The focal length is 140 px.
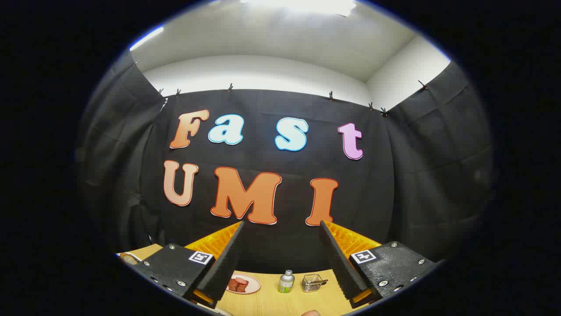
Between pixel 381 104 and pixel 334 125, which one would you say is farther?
pixel 381 104

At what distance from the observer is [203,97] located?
2.941 feet

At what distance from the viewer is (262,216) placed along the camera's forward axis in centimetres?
65.5

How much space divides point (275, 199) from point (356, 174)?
477 mm

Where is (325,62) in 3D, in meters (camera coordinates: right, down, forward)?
(0.557, -1.590, 1.437)

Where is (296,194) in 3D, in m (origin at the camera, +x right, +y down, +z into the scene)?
(0.058, 0.172, 0.694)

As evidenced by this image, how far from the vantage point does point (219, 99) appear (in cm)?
89.3

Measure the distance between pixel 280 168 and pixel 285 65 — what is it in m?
1.576

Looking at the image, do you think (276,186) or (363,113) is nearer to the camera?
(276,186)

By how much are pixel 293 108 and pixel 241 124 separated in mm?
353

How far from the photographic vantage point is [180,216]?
2.150ft

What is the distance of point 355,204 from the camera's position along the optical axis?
694 mm

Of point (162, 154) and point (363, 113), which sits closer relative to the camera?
point (162, 154)

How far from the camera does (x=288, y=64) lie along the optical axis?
139.7 centimetres

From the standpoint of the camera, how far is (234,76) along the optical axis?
1.238m

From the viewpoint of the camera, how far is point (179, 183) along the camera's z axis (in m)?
0.708

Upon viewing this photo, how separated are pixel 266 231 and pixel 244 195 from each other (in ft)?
0.770
